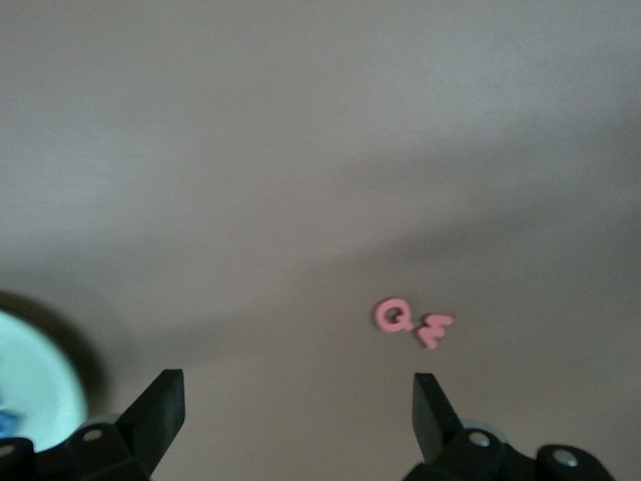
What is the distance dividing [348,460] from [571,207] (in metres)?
0.336

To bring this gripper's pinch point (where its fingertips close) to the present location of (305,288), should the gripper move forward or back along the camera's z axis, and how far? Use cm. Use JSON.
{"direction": "forward", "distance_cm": 19.3}

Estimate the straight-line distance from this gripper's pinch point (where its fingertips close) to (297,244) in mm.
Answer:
195

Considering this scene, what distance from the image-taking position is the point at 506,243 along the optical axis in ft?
1.211

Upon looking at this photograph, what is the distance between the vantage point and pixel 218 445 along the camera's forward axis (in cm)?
38.0

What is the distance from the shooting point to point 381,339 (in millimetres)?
376

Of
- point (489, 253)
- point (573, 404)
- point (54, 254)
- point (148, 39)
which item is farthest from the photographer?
point (573, 404)

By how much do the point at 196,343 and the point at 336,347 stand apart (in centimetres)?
13.0

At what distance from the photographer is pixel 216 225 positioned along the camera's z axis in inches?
13.27

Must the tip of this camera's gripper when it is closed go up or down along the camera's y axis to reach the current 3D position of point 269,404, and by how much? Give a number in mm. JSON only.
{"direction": "down", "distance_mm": 93}

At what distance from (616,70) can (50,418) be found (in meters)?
0.598

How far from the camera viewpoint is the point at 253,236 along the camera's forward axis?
13.49 inches

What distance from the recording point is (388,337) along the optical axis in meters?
0.376

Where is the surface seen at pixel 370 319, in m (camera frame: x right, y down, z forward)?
(0.044, 0.071, 0.370)

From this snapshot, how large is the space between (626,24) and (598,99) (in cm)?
6.4

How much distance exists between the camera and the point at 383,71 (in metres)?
0.326

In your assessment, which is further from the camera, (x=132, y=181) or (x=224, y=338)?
(x=224, y=338)

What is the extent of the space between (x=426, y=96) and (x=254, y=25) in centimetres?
15.3

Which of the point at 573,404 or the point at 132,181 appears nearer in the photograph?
the point at 132,181

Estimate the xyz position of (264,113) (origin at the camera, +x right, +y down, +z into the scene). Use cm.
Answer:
(-4.9, -10.9, 32.3)

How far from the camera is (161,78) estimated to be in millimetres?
309

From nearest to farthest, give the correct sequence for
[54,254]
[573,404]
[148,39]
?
[148,39], [54,254], [573,404]

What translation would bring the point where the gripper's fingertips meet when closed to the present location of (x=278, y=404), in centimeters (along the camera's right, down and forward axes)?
(-3.3, 9.3, 21.3)

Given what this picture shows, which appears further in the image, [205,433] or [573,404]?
[573,404]

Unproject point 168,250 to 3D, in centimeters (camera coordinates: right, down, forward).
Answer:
(-13.5, 0.5, 33.7)

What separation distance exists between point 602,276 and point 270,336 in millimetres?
335

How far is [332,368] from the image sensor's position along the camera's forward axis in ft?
1.234
